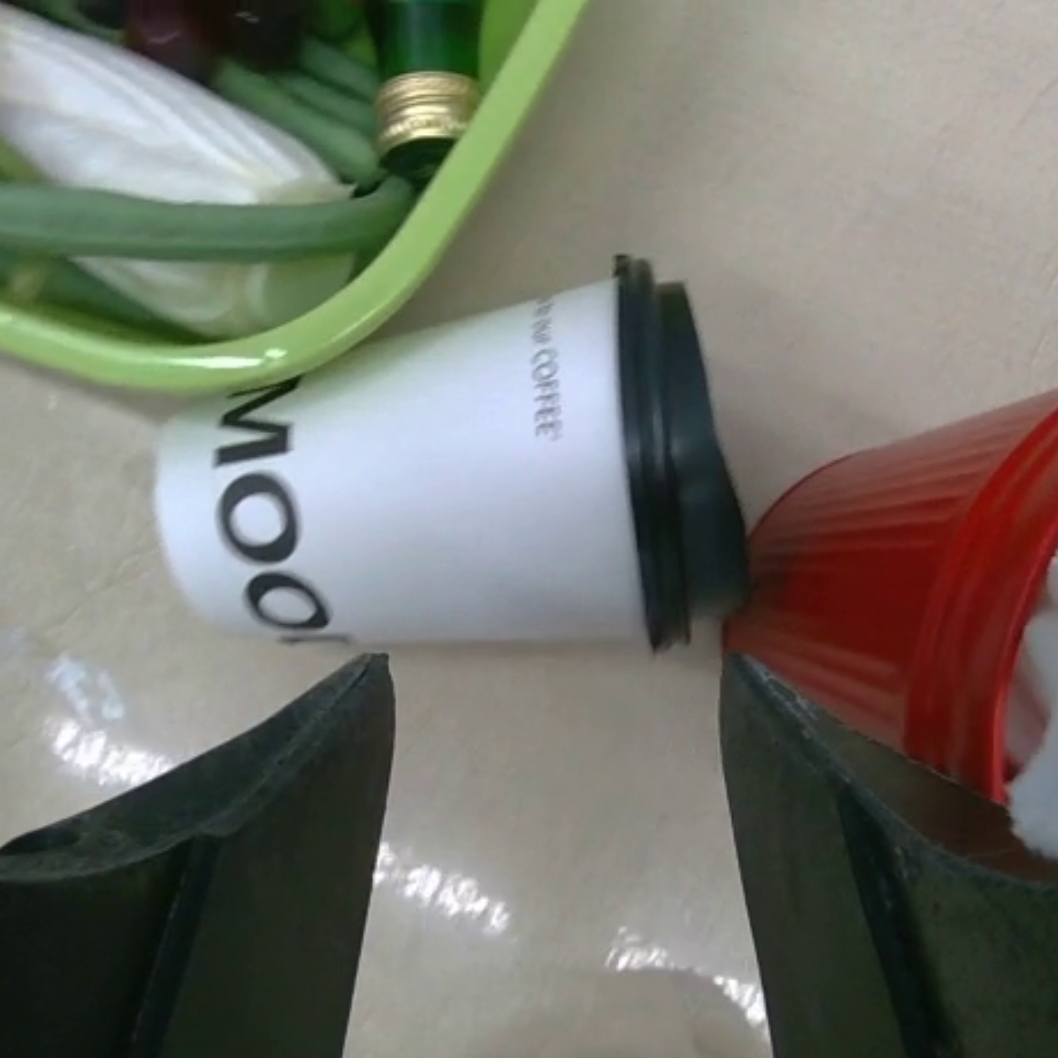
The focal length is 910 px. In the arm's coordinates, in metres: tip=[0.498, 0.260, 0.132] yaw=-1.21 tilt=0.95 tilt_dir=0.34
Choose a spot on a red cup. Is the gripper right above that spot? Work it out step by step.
Red cup: at (900, 562)
Where the gripper would land: (550, 657)
Gap right in the picture: about 0.056 m
Gap up in the picture: about 0.018 m
Picture right, in the arm's axes = (cos(yaw), sin(yaw)) = (cos(-1.21), sin(-1.21)) = (0.353, -0.936)
Picture up, in the arm's axes = (-sin(yaw), cos(yaw)) = (0.936, 0.353)
Move = gap right * picture right + gap up * picture up = 0.056 * (0.353, -0.936) + 0.018 * (0.936, 0.353) = (0.037, -0.046) m
New position = tip + move = (0.498, 0.260) + (0.037, -0.046) = (0.535, 0.214) m
Length of the move = sqrt(0.037^2 + (-0.046)^2) = 0.059 m
Lined up (within 0.02 m)? 0.059 >= 0.02, so no
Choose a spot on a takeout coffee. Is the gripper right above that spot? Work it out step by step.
Takeout coffee: at (507, 472)
Where the gripper would land: (550, 657)
Gap right in the picture: about -0.009 m
Gap up in the picture: about 0.038 m
Picture right, in the arm's axes = (cos(yaw), sin(yaw)) = (cos(-1.21), sin(-1.21)) = (0.353, -0.936)
Picture up, in the arm's axes = (-sin(yaw), cos(yaw)) = (0.936, 0.353)
Move = gap right * picture right + gap up * picture up = -0.009 * (0.353, -0.936) + 0.038 * (0.936, 0.353) = (0.032, 0.022) m
New position = tip + move = (0.498, 0.260) + (0.032, 0.022) = (0.530, 0.282) m
Length of the move = sqrt(0.032^2 + 0.022^2) = 0.039 m
Lined up (within 0.02 m)? 0.039 >= 0.02, so no
